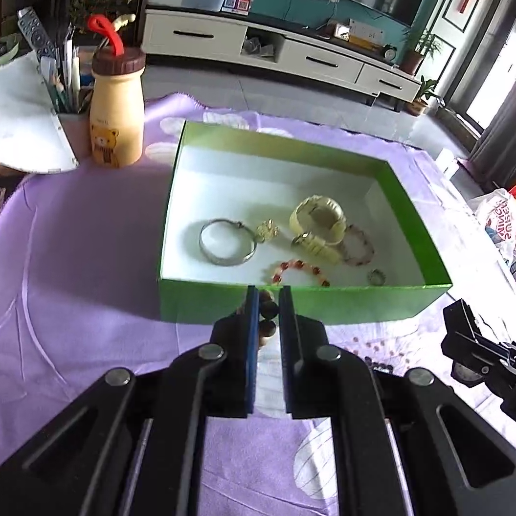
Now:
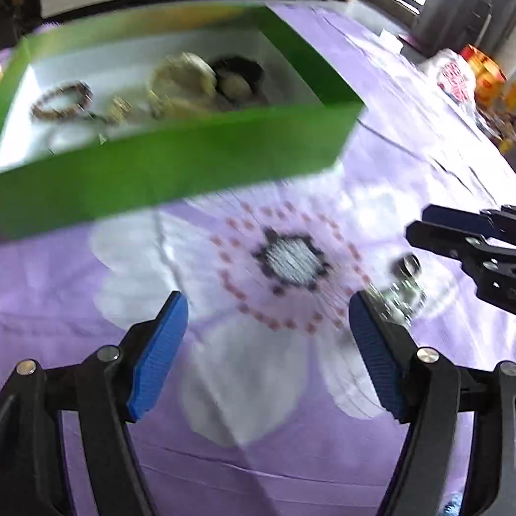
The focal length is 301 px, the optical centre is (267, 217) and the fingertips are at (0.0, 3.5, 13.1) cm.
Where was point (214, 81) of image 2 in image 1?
[344, 229]
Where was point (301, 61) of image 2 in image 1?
[412, 232]
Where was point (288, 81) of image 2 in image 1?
[393, 239]
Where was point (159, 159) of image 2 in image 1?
[309, 304]
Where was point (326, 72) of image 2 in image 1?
[431, 250]
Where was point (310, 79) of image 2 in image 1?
[417, 253]
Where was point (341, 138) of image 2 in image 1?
[429, 303]
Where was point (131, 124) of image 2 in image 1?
[274, 246]
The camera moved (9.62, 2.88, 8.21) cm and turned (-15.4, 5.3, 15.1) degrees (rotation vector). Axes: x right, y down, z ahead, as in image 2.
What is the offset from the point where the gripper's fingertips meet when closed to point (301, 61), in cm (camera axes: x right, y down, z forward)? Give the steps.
Match in image 1: (412, 232)
Lens distortion: too large to triangulate
Depth ~ 25.4 cm
Right of the camera ~ 3.2 cm
Down from the camera ~ -14.7 cm
Offset = (right, down, depth) - fingertips = (3.2, -14.7, 25.4) - (0.0, 3.5, 13.1) = (3.2, -18.2, 12.3) cm
If I closed now, would that point be between the fingertips? no
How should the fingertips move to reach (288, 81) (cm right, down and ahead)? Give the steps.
Match in image 1: (393, 239)
Lens distortion: too large to triangulate
Depth ~ 28.3 cm
Right of the camera ~ 2.2 cm
Down from the camera ~ -13.8 cm
Offset = (right, down, depth) - fingertips = (2.2, -13.8, 28.3) - (0.0, 3.5, 13.1) = (2.2, -17.3, 15.2) cm
If I closed now, would that point be between the fingertips? no
